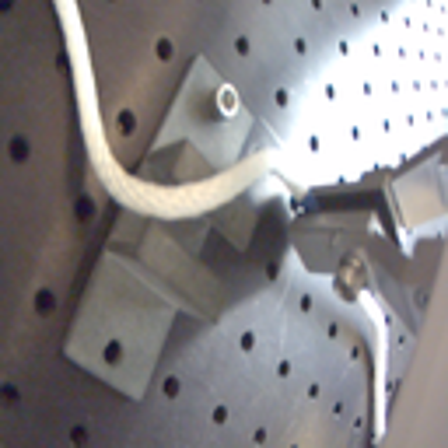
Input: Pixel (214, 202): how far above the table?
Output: 3.0 cm
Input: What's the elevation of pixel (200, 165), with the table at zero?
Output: 2.8 cm
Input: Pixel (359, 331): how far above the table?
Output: 0.0 cm
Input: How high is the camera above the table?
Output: 11.0 cm
